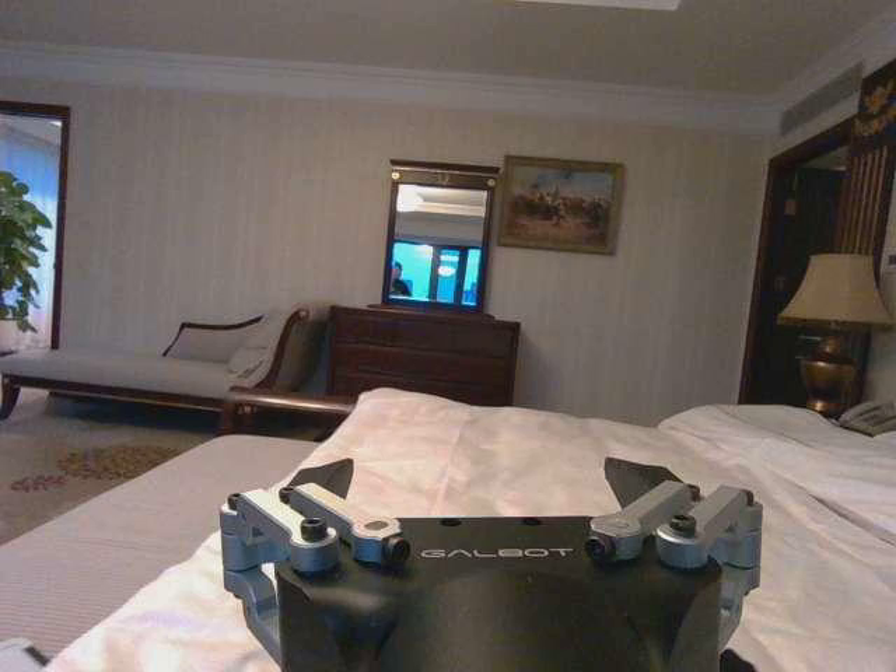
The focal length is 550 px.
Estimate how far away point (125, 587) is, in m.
0.871
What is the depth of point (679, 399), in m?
3.643
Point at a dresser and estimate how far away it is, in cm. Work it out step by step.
Position in the image: (458, 357)
Endpoints: (331, 349), (515, 362)
Apparent size = √((515 − 331)² + (362 − 349)²) = 184 px
Real size ≈ 108.9 cm
Depth = focal length × real size / apparent size = 550 × 108.9 / 184 = 325.5 cm
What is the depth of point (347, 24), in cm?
304.8
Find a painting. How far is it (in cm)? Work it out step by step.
Position in the image: (562, 203)
Endpoints: (502, 199), (619, 209)
Apparent size = √((619 − 502)² + (209 − 199)²) = 117 px
Real size ≈ 76.7 cm
Depth = focal length × real size / apparent size = 550 × 76.7 / 117 = 360.6 cm
